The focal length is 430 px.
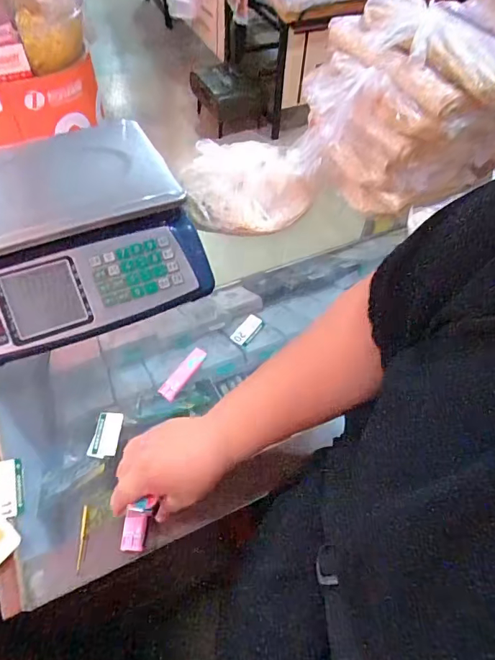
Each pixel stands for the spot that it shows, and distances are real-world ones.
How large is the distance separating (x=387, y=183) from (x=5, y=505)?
708 millimetres

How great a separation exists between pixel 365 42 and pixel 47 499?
83.8cm

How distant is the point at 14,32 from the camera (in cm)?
152.4

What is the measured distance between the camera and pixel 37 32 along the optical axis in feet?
5.17

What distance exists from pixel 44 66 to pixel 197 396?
152.9 centimetres

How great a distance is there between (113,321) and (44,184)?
0.854ft

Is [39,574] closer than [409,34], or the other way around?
[39,574]

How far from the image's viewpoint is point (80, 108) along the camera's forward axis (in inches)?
73.48

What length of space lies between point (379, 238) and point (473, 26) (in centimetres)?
57.2

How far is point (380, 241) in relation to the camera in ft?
3.88

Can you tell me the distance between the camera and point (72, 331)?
569mm

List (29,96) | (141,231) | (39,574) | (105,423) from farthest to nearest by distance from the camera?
1. (29,96)
2. (141,231)
3. (105,423)
4. (39,574)

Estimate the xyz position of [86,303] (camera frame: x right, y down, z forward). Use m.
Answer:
(-0.219, -0.036, 0.581)

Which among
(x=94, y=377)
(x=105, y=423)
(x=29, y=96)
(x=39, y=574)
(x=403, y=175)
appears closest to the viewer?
(x=39, y=574)

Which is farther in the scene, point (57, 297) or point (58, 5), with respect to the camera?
point (58, 5)

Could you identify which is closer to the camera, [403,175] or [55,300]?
[55,300]

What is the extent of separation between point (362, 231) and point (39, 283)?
95.3 cm

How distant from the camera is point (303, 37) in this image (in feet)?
7.84

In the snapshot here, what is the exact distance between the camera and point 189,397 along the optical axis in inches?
30.39

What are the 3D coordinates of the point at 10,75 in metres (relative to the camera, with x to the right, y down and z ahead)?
(-0.885, -0.953, 1.596)

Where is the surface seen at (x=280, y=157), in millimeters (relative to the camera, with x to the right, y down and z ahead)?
(61, -316, 785)

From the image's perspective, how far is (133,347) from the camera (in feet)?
2.88

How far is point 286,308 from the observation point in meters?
0.98
